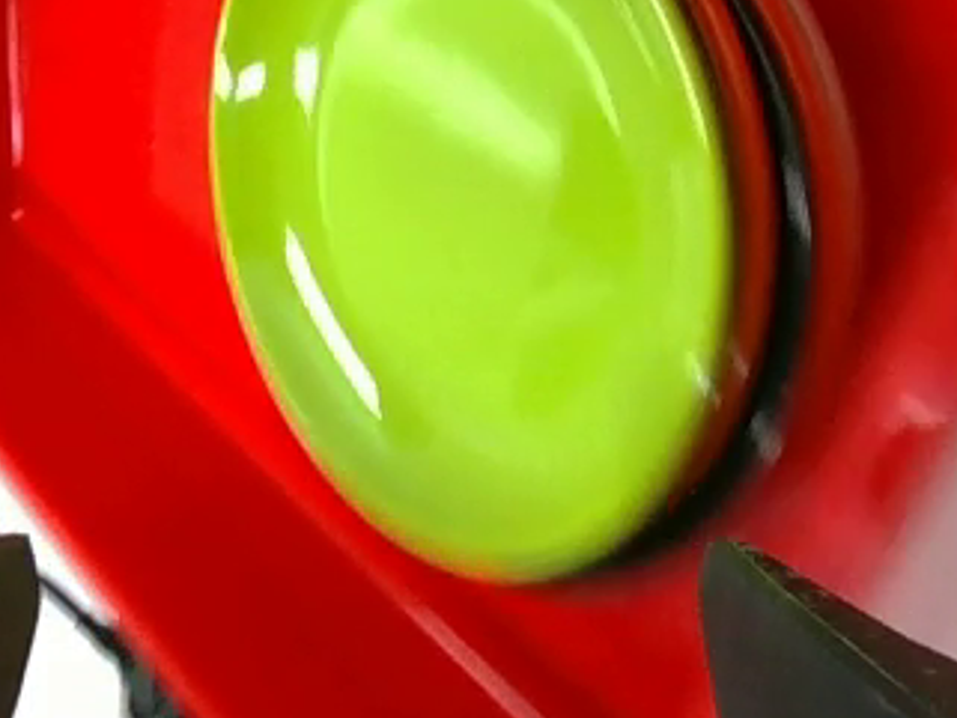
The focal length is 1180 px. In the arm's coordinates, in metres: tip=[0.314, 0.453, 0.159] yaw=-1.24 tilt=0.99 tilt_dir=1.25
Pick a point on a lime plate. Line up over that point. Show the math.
Lime plate: pixel (472, 147)
Going straight down, the gripper lands at: (774, 419)
Offset right in the picture ≈ -0.067 m
Offset up in the picture ≈ 0.041 m
Picture right, in the arm's axes = (cos(yaw), sin(yaw)) = (cos(-1.24), sin(-1.24)) = (0.325, -0.946)
Picture up, in the arm's axes = (-sin(yaw), cos(yaw)) = (0.946, 0.325)
Move = offset right × picture right + offset up × picture up = -0.067 × (0.325, -0.946) + 0.041 × (0.946, 0.325) = (0.017, 0.077) m
New position = tip + move = (0.314, 0.453) + (0.017, 0.077) = (0.331, 0.530) m
Length of the move = √(0.017² + 0.077²) = 0.079 m
Lined up already (within 0.02 m)? 0.079 ≥ 0.02, so no
